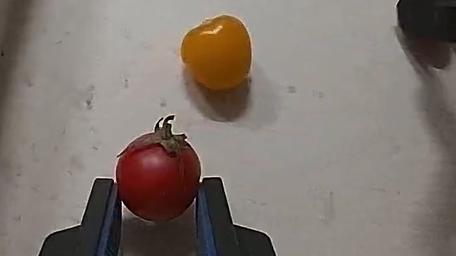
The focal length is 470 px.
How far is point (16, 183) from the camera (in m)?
0.135
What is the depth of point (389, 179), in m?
0.144
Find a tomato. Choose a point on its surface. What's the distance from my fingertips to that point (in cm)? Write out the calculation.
Where the fingertips would meet: pixel (160, 193), depth ≈ 13.1 cm
Tomato: pixel (158, 164), depth ≈ 11.2 cm
Ahead = object depth − fingertip depth = 11.2 − 13.1 = -1.9 cm
Right of the fingertips ≈ 0.0 cm
Down from the fingertips ≈ -1.2 cm
Distance = √(ahead² + right² + down²) = √((-1.9)² + 0.0² + (-1.2)²) = 2.2 cm
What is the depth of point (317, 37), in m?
0.160
